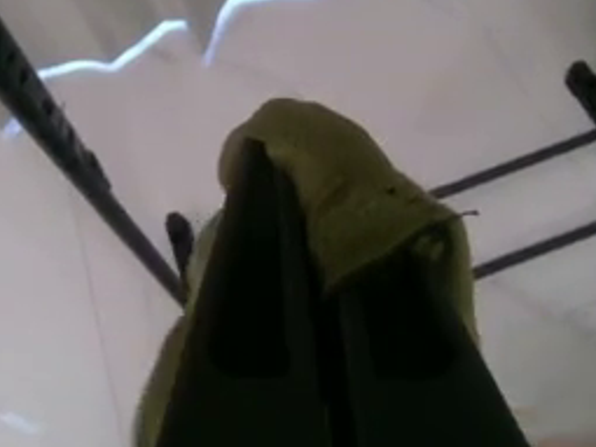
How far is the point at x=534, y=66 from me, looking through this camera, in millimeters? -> Roughly 1327 millimeters.
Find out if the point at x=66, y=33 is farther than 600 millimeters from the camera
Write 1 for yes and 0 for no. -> 1
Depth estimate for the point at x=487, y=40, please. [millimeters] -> Maybe 1362 millimeters.
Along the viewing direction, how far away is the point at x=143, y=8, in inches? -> About 53.9 inches from the camera.
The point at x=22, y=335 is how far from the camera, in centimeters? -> Close to 122.7 centimeters.
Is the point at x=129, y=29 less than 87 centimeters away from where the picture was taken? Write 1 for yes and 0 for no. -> 0
